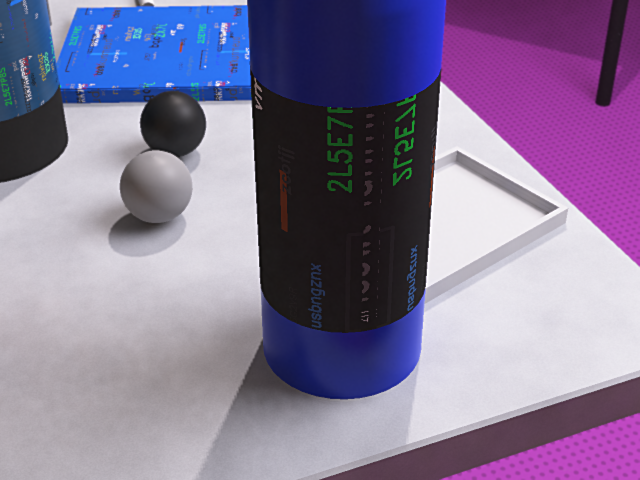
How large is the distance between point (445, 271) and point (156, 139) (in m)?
0.193

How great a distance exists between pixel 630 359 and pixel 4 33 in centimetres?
36.8

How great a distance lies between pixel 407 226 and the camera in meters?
0.437

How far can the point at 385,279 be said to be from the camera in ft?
1.463

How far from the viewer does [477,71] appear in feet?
6.845

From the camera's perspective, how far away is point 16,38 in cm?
58.7

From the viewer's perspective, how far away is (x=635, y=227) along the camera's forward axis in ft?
5.457

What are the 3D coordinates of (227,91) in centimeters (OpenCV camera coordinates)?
(-6.1, -9.8, 70.1)

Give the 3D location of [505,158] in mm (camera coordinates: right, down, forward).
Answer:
(113, -49, 647)

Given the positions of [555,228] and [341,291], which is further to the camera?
[555,228]

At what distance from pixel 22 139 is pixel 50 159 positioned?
27 mm

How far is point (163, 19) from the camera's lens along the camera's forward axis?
0.783 meters

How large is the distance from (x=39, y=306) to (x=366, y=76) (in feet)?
0.775

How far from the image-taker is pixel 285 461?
0.452m

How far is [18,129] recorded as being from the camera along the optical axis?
614mm

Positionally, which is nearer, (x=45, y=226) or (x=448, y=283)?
(x=448, y=283)

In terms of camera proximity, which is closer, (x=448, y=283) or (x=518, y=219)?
(x=448, y=283)
